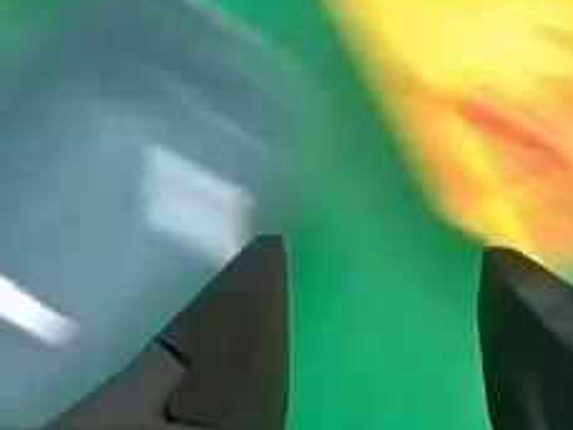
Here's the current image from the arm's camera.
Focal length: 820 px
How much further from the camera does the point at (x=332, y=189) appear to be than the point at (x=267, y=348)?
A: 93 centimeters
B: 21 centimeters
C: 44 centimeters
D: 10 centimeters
B: 21 centimeters
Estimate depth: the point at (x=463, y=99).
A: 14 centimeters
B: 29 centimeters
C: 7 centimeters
B: 29 centimeters
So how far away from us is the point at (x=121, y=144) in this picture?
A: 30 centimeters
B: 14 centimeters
A: 30 centimeters
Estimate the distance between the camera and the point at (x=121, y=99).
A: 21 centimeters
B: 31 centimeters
B: 31 centimeters
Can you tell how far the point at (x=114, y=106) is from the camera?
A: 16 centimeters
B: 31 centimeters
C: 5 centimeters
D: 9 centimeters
B: 31 centimeters
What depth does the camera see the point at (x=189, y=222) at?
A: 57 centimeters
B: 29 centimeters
B: 29 centimeters
